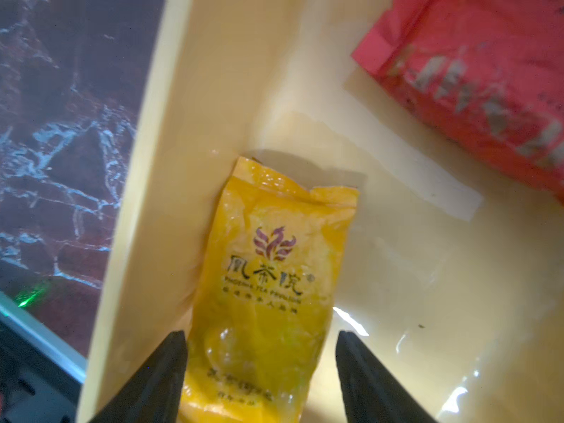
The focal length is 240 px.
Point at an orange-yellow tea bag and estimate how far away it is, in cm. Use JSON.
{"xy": [275, 263], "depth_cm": 9.1}
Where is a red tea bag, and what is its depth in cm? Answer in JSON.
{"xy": [495, 91], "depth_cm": 6.9}
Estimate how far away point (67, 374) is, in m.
0.17
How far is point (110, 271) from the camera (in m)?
0.07
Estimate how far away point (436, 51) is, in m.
0.07
